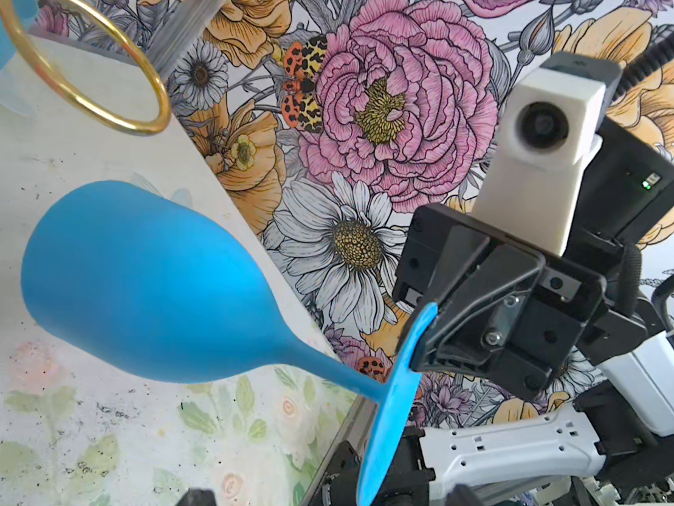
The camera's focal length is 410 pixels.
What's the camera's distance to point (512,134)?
Around 18.9 centimetres.
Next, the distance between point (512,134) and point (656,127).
Around 59.6 centimetres.
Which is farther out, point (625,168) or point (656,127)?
Point (656,127).
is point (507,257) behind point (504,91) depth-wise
Nope.
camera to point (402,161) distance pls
Around 74.6 centimetres.
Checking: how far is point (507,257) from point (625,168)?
Around 10.5 centimetres.
